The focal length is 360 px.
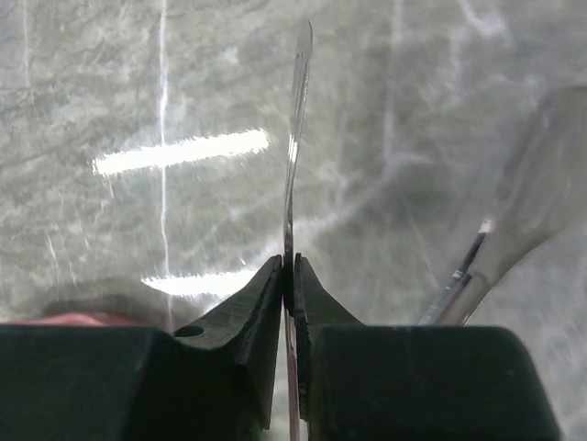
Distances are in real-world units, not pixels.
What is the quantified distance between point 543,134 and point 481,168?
1.20 inches

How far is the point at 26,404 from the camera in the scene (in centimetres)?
3.0

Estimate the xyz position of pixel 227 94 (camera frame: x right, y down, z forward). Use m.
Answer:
(-0.036, -0.062, 0.180)

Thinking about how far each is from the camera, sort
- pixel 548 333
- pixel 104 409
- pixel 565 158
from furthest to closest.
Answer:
pixel 548 333
pixel 565 158
pixel 104 409

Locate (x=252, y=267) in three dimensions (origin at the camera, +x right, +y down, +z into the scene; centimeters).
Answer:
(-2.7, 2.8, 20.4)

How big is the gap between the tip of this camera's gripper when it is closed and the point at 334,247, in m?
0.051

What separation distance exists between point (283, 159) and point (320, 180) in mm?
22

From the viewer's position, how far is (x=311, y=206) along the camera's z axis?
0.625ft

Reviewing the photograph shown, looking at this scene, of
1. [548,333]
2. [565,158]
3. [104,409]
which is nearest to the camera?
[104,409]

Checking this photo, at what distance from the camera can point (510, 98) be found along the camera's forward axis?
0.542 ft

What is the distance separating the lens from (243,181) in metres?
0.191

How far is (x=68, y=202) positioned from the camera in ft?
0.682

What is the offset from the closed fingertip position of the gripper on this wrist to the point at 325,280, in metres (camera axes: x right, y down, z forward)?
(0.019, 0.016, 0.052)

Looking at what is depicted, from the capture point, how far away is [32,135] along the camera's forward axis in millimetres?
199

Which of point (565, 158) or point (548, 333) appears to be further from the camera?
point (548, 333)

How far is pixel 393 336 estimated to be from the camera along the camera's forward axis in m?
0.033

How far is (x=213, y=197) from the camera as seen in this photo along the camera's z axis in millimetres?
196

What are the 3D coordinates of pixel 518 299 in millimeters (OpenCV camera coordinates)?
(116, 43, 190)

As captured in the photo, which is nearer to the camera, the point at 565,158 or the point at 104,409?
the point at 104,409

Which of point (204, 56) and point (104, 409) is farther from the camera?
point (204, 56)

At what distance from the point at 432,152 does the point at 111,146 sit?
169 mm

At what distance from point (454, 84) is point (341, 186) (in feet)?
0.232

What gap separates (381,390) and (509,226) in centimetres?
18.0

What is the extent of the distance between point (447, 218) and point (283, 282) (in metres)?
0.107

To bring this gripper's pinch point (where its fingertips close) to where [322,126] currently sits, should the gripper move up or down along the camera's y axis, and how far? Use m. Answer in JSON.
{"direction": "up", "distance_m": 0.064}

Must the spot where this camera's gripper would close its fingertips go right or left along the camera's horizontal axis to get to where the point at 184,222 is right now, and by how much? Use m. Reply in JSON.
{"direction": "left", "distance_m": 0.059}

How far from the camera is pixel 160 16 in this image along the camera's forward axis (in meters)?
0.174
